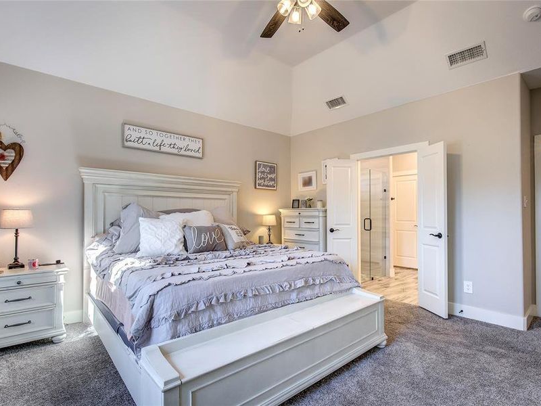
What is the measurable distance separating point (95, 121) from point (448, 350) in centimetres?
410

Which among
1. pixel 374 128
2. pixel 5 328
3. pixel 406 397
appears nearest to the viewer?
pixel 406 397

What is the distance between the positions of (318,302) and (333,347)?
38cm

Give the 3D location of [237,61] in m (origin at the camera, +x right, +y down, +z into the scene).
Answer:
(-0.43, -1.82, 3.63)

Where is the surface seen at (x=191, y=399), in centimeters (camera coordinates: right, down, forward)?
(-37, 90, 128)

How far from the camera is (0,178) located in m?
2.55

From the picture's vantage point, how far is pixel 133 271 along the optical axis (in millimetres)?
1848

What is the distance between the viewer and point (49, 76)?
9.11ft

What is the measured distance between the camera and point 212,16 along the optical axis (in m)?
2.95

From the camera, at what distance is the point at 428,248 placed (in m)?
3.39

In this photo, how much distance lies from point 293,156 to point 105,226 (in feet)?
10.7

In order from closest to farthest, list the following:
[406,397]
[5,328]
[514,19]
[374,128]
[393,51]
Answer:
[406,397] < [5,328] < [514,19] < [393,51] < [374,128]

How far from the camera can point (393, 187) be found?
6266 mm

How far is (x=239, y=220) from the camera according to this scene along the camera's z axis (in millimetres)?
4374

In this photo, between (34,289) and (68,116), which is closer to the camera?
(34,289)

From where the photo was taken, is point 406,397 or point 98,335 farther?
point 98,335

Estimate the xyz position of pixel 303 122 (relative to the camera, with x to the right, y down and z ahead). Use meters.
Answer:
(0.56, -1.36, 4.82)

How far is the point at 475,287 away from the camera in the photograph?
3199 mm

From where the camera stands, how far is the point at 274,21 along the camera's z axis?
2.46 m

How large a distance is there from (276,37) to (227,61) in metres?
0.66

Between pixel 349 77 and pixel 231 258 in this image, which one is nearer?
pixel 231 258

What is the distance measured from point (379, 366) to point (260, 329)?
1.00 metres

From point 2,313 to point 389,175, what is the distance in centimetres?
562
